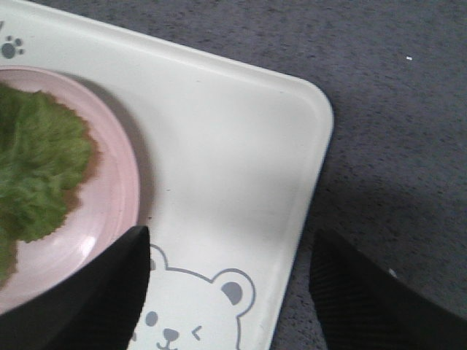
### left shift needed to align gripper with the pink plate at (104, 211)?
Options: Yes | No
Yes

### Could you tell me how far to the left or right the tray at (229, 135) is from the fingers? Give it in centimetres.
0.1 cm to the left.

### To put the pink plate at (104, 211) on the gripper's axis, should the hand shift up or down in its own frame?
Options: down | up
down

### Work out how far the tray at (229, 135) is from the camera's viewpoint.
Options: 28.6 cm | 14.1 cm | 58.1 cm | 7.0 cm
28.6 cm

